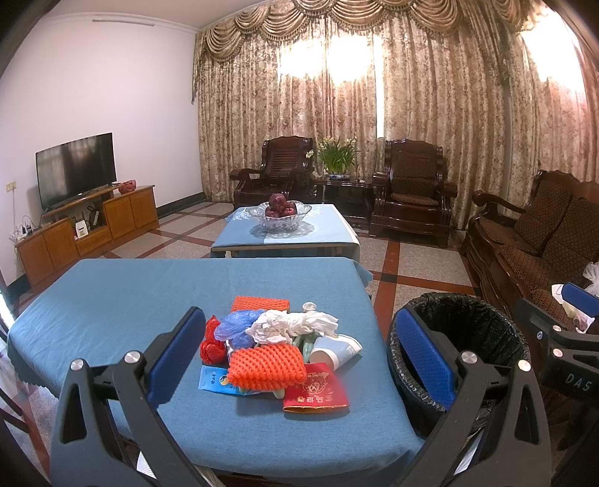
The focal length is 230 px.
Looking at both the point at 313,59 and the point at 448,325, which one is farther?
the point at 313,59

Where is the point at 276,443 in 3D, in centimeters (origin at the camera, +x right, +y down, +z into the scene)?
(-3.4, 27.9, 23.4)

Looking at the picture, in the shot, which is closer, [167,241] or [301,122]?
[167,241]

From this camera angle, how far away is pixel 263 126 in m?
3.115

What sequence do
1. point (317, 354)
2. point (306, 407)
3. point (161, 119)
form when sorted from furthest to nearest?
1. point (161, 119)
2. point (317, 354)
3. point (306, 407)

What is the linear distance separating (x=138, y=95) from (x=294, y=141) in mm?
2506

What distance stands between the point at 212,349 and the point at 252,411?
131 mm

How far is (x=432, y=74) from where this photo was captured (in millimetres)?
1927

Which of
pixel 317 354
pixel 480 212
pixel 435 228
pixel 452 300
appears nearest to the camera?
pixel 317 354

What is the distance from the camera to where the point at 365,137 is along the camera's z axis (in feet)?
8.501

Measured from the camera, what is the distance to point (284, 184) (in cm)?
248.9

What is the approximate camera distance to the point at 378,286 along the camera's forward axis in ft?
4.727

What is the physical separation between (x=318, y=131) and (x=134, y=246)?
268.8 cm

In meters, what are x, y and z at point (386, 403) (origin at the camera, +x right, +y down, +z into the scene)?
(0.137, 0.251, 0.283)

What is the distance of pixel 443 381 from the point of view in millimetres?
65

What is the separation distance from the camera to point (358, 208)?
2420 millimetres

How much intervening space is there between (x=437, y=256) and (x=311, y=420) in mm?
1915

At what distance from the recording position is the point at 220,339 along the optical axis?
328mm

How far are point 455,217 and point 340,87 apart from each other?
2217 millimetres

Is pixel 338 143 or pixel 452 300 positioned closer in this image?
pixel 452 300

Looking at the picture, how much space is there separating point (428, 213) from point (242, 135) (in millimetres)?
2893

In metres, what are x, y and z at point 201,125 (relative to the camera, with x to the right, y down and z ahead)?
(-1.767, -2.126, 3.523)

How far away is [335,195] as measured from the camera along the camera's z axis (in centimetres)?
257.7
